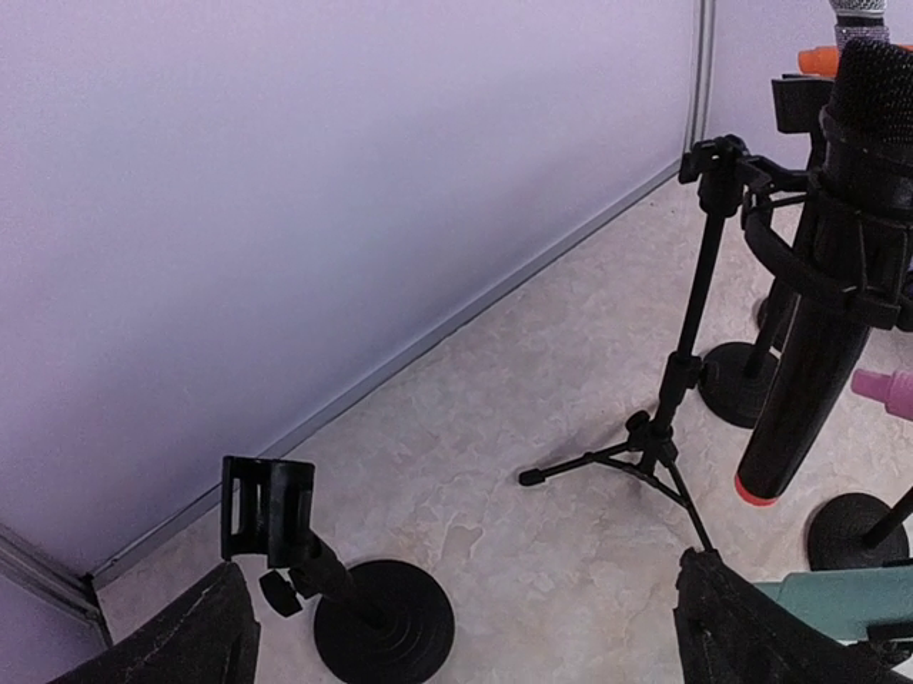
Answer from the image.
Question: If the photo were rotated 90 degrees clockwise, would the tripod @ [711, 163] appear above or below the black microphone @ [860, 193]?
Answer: above

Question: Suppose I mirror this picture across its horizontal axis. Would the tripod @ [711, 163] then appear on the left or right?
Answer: right

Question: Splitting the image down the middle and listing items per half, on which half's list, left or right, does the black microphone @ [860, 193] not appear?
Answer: left

